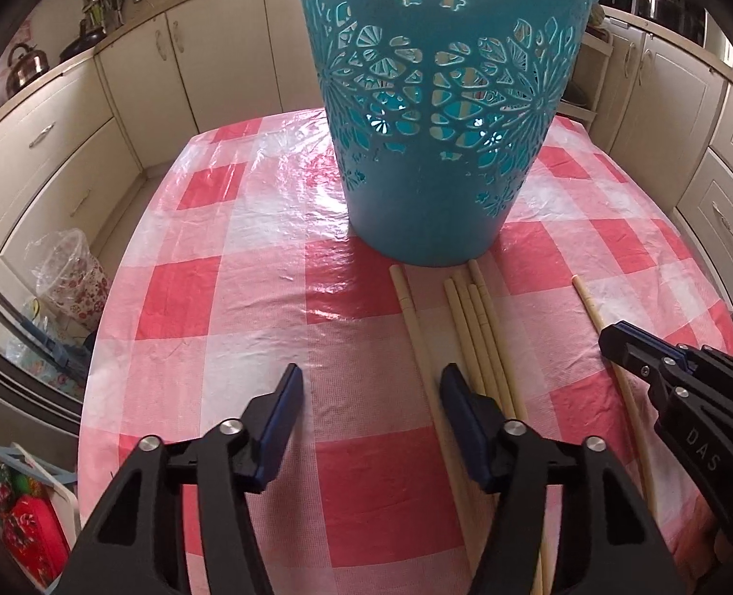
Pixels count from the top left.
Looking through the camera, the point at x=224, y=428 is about 7.3 cm away.
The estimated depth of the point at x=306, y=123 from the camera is 26.7 cm.
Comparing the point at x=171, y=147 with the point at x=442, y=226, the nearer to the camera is the point at x=442, y=226.
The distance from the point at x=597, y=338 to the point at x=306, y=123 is 31.6 cm.
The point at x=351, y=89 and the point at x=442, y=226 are 7.4 cm apart.
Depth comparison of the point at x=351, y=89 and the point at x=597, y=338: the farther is the point at x=597, y=338.
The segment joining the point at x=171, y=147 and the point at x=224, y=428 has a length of 136.1 cm.
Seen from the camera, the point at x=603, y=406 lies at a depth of 10.8 cm.
